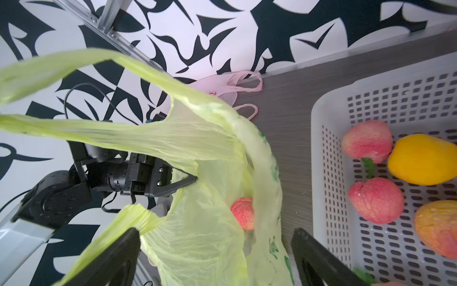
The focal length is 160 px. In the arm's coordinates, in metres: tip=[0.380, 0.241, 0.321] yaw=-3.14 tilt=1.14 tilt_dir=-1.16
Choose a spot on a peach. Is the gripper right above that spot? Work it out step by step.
Peach: at (376, 198)
Going straight down, the gripper lands at: (328, 241)
Error right in the image ≈ 0.086 m
Error up in the image ≈ 0.050 m
Image right, in the arm's axes = (cos(yaw), sin(yaw)) = (cos(-3.14), sin(-3.14)) = (-1.000, -0.002)
Image up, in the arm's axes = (-sin(yaw), cos(yaw)) = (0.002, -1.000)
Move = error right · image right + error up · image up = 0.086 · (-1.000, -0.002) + 0.050 · (0.002, -1.000) = (-0.086, -0.050) m
Goal = tip + move = (0.380, 0.241) + (-0.086, -0.050) = (0.294, 0.191) m
Length of the move = √((-0.086)² + (-0.050)²) = 0.099 m
Lined up (within 0.02 m)? 0.099 ≥ 0.02, so no
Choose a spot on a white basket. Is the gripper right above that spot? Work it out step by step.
White basket: at (408, 96)
Going straight down, the gripper lands at: (328, 241)
Error right in the image ≈ 0.164 m
Error up in the image ≈ 0.169 m
Image right, in the arm's axes = (cos(yaw), sin(yaw)) = (cos(-3.14), sin(-3.14)) = (-1.000, -0.002)
Image up, in the arm's axes = (-sin(yaw), cos(yaw)) = (0.002, -1.000)
Move = error right · image right + error up · image up = 0.164 · (-1.000, -0.002) + 0.169 · (0.002, -1.000) = (-0.164, -0.169) m
Goal = tip + move = (0.380, 0.241) + (-0.164, -0.169) = (0.216, 0.072) m
Length of the move = √((-0.164)² + (-0.169)²) = 0.235 m
Lined up (within 0.02 m)? 0.235 ≥ 0.02, so no
